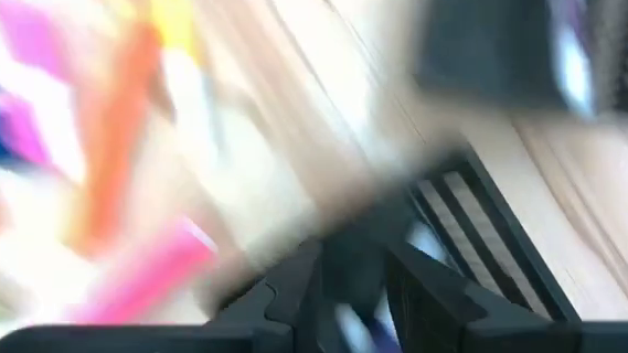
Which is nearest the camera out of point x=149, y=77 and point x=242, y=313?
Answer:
point x=242, y=313
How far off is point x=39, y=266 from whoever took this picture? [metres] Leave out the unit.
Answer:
0.179
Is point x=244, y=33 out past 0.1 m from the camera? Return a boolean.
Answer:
true
